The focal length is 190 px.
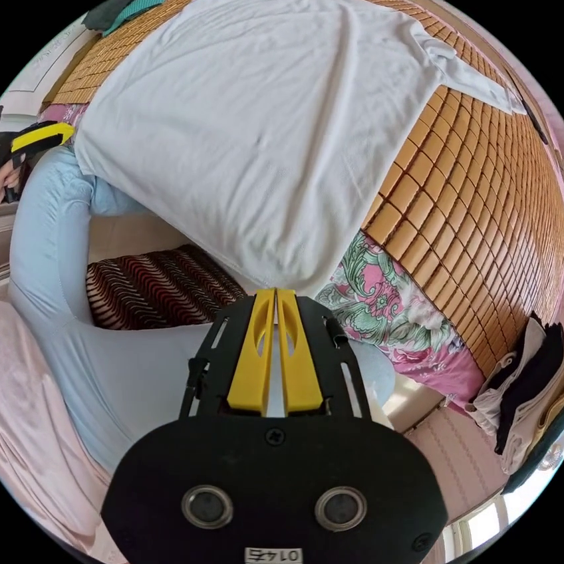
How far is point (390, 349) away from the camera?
10.17 inches

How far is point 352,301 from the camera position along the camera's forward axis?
0.23m

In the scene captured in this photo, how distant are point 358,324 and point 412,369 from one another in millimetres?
193

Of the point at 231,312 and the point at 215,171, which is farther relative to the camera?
the point at 215,171

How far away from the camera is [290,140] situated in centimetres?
18.2

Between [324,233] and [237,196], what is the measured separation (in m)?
0.11

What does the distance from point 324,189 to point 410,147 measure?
13.9 centimetres

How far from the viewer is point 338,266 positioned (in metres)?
0.22

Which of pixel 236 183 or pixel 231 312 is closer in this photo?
pixel 231 312

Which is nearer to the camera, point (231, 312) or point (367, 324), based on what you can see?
point (231, 312)

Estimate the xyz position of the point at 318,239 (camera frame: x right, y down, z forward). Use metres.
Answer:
(0.043, -0.050, 0.211)

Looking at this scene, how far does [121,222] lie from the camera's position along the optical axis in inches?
34.56

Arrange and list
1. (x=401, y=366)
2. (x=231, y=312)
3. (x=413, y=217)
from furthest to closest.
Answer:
(x=401, y=366)
(x=413, y=217)
(x=231, y=312)

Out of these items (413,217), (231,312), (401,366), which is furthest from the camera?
(401,366)

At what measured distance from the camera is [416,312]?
0.23 metres

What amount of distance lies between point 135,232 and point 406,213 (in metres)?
1.27

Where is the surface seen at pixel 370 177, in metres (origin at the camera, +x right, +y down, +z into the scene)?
(0.101, -0.120, 0.182)

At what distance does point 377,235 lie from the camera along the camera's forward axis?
205mm

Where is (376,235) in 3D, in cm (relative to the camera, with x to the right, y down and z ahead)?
(11.4, -5.7, 20.5)

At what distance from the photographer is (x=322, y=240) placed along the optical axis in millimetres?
211

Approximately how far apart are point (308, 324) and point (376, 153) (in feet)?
0.71

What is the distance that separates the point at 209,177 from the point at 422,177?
0.897 feet

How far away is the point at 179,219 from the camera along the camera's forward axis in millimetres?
247
